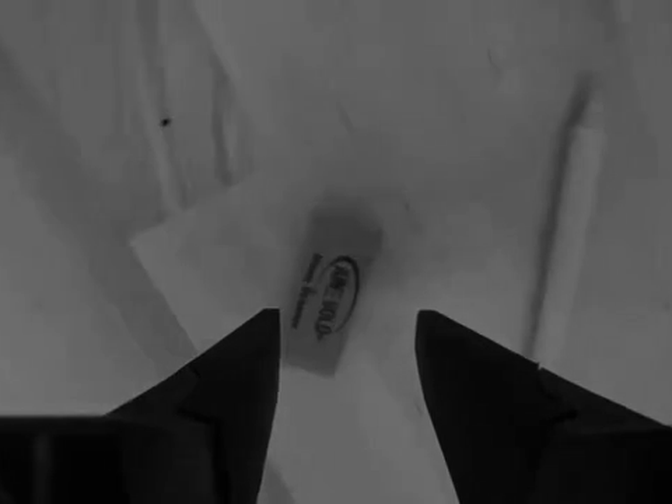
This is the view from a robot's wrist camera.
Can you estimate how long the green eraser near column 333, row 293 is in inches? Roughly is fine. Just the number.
2
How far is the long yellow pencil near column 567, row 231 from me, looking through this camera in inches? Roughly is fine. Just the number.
5
